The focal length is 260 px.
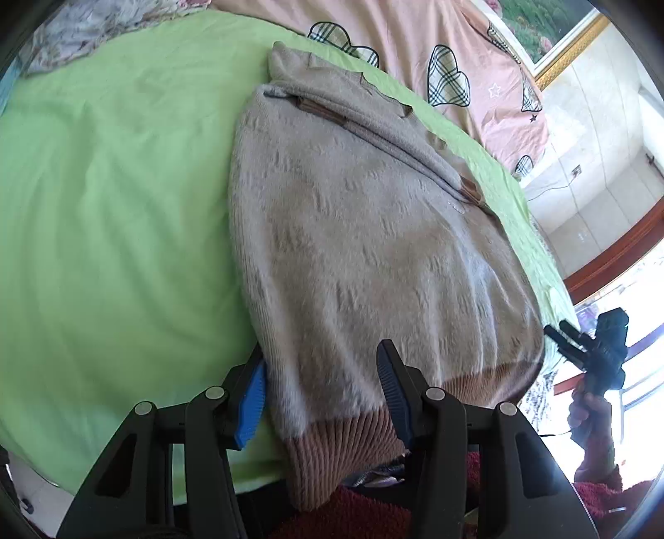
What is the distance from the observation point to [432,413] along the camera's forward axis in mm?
69

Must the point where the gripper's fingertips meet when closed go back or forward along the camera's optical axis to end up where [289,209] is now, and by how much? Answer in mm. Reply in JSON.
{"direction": "forward", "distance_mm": 32}

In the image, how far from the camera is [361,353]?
0.133 metres

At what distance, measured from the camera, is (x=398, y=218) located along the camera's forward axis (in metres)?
0.230

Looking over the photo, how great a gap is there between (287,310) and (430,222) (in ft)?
0.674

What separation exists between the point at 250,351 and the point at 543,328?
41.0 centimetres

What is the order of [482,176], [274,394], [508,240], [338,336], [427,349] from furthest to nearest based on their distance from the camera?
[482,176]
[508,240]
[427,349]
[338,336]
[274,394]

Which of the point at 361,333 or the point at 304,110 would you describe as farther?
the point at 304,110

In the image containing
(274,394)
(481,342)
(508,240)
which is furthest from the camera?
(508,240)

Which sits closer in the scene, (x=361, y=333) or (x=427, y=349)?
(x=361, y=333)

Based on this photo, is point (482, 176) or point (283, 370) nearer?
point (283, 370)

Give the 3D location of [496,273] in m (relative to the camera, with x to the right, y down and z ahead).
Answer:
(0.248, -0.007, 0.320)

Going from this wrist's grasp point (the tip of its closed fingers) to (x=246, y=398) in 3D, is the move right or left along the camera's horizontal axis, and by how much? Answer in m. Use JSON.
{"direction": "left", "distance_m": 0.027}

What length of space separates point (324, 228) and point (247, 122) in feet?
0.425

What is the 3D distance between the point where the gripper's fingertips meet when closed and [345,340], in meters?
0.009

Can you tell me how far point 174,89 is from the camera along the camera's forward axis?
17.4 cm

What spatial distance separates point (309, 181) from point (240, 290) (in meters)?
0.103

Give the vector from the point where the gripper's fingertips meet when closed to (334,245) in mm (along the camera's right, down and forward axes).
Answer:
(4, -55, 34)

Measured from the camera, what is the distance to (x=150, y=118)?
14.3cm

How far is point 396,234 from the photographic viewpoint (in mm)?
213

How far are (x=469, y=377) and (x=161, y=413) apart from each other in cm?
21.9

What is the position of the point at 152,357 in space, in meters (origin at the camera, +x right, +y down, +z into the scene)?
(-0.080, 0.036, 0.092)

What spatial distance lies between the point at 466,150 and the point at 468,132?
106 mm

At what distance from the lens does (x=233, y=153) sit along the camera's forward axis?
169mm

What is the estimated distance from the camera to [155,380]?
88 millimetres

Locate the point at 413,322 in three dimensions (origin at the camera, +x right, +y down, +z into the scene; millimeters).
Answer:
(58, 30, 165)

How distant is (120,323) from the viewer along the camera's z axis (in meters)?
0.089
